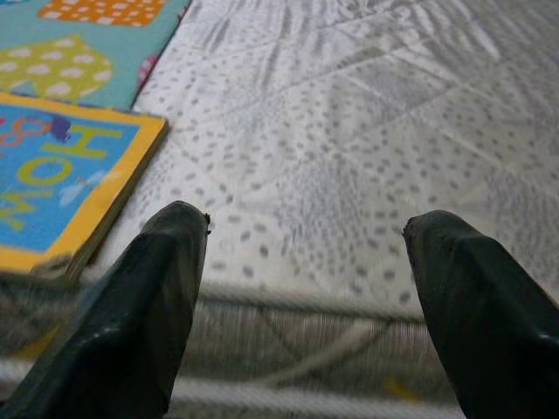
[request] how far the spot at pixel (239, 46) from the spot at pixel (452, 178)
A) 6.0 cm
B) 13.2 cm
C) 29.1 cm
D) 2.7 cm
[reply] C
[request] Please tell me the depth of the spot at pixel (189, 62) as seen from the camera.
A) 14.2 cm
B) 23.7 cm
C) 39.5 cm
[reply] C
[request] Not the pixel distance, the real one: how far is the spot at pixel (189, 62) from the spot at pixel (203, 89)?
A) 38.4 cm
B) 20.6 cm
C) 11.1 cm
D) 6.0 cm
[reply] D
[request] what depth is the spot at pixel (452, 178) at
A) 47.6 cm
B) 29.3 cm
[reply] B
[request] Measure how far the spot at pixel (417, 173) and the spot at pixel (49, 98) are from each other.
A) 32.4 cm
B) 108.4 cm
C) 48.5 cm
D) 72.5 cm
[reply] A
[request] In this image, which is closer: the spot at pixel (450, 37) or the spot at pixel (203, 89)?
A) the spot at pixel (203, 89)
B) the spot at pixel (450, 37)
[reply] A
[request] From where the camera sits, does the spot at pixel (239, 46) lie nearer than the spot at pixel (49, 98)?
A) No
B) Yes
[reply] A
